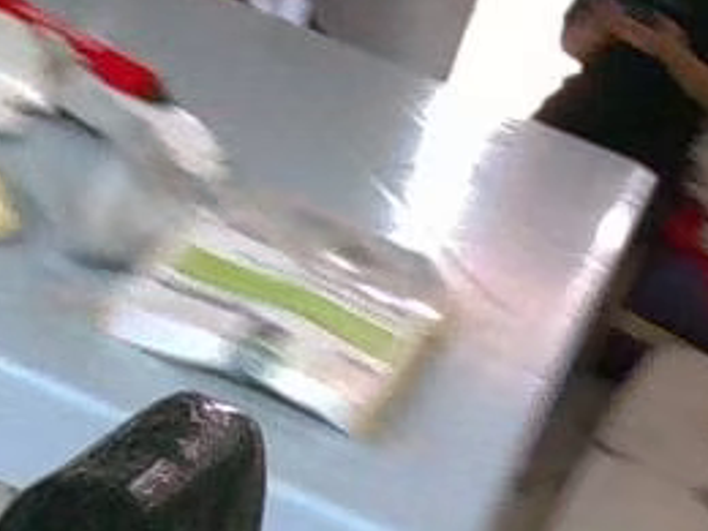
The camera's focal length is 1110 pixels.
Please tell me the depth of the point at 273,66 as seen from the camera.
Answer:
About 0.886 metres from the camera.
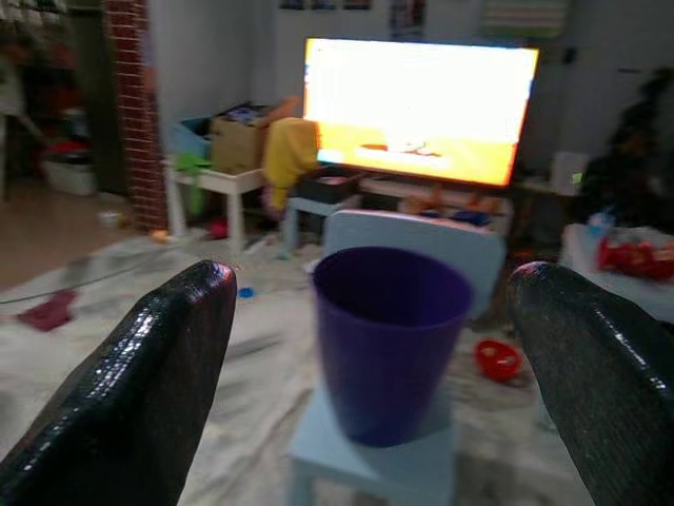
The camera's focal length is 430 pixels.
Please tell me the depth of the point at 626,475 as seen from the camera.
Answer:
About 0.065 metres from the camera.
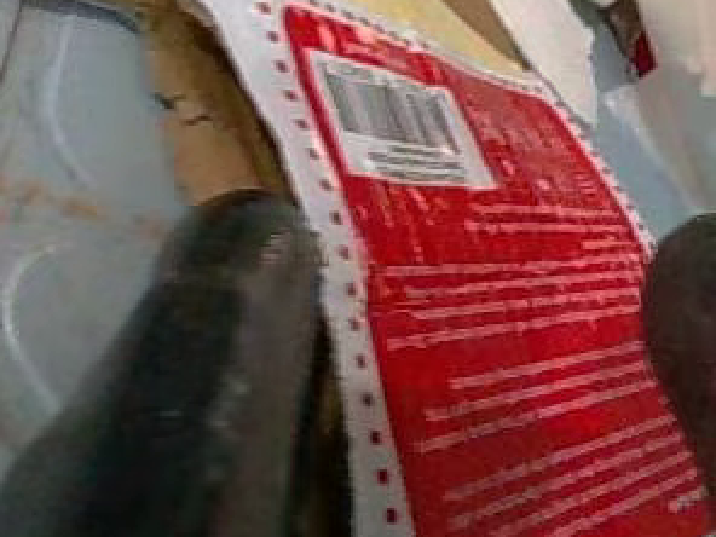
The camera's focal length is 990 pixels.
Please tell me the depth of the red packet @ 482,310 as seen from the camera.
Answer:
About 0.124 metres from the camera.
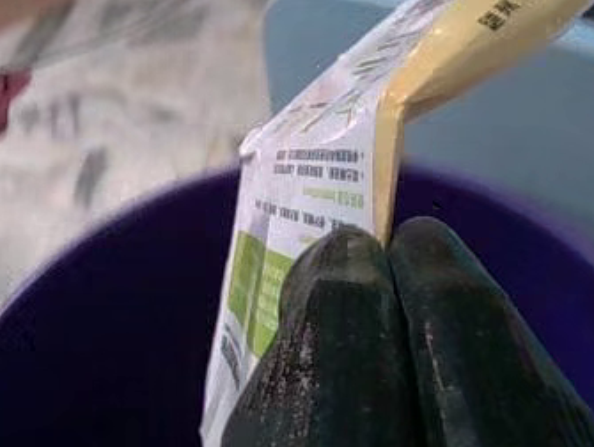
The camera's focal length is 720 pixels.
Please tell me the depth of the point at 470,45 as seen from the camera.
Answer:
About 0.103 metres from the camera.
